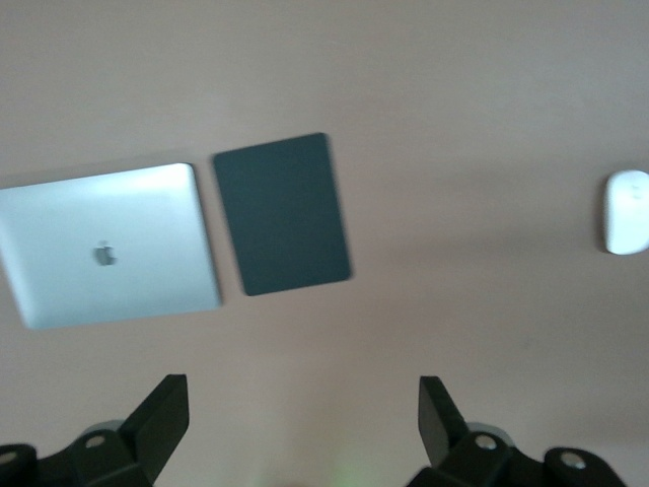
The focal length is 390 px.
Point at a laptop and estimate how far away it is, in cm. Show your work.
Pixel: (106, 248)
Endpoints: (95, 175), (116, 320)
Apparent size = sqrt((116 - 95)^2 + (320 - 175)^2) = 147 px
Real size: about 21.4 cm
Distance from the camera = focal length * real size / apparent size = 390 * 21.4 / 147 = 56.8 cm
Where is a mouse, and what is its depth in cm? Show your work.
Pixel: (627, 187)
Endpoints: (626, 170), (626, 254)
Apparent size = 254 - 170 = 84 px
Real size: about 11.3 cm
Distance from the camera = focal length * real size / apparent size = 390 * 11.3 / 84 = 52.5 cm
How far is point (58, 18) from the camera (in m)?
0.50
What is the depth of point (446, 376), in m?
0.60
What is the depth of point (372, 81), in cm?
50.4
